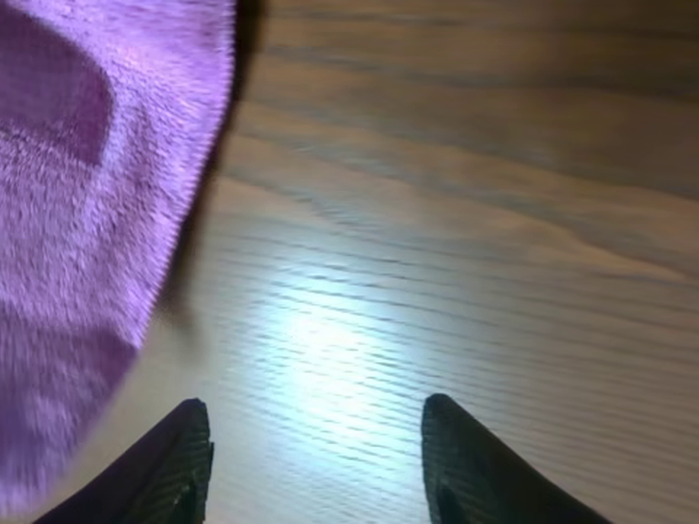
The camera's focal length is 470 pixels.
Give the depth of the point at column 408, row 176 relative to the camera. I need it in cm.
16.0 centimetres

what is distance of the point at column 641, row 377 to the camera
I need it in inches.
6.2 inches

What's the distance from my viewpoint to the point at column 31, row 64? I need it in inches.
7.2 inches

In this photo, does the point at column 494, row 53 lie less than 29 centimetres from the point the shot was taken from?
yes

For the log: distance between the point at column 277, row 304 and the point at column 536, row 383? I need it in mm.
98 millimetres

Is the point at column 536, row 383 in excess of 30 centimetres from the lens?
no

